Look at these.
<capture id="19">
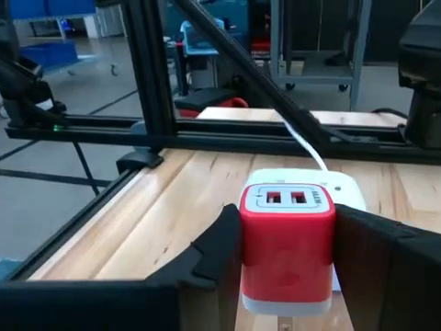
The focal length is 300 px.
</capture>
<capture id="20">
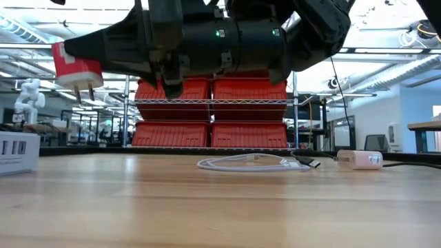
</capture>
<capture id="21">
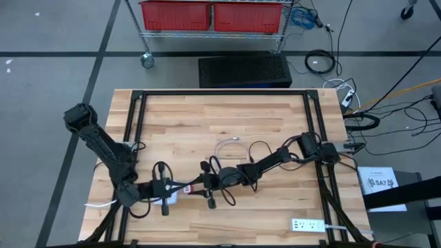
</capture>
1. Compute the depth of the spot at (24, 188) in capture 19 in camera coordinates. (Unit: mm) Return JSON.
{"answer_mm": 1801}
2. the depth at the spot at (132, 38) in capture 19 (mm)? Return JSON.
{"answer_mm": 372}
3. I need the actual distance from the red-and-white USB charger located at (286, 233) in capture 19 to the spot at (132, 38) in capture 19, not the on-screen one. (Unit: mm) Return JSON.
{"answer_mm": 356}
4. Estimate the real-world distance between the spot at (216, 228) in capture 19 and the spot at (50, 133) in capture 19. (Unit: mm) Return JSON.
{"answer_mm": 506}
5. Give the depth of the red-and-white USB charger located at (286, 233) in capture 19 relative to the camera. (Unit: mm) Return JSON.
{"answer_mm": 89}
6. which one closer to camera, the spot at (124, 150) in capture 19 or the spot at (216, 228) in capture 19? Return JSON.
{"answer": "spot at (216, 228) in capture 19"}
